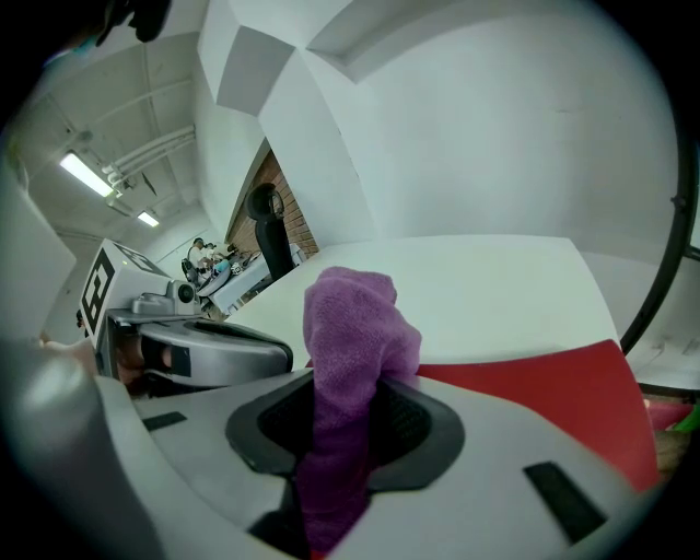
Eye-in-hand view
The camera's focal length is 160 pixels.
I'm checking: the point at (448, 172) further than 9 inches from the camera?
yes
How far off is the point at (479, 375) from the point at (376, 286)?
~9.3 centimetres
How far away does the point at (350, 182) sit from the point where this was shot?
~46.7 centimetres
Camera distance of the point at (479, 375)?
~8.4 centimetres
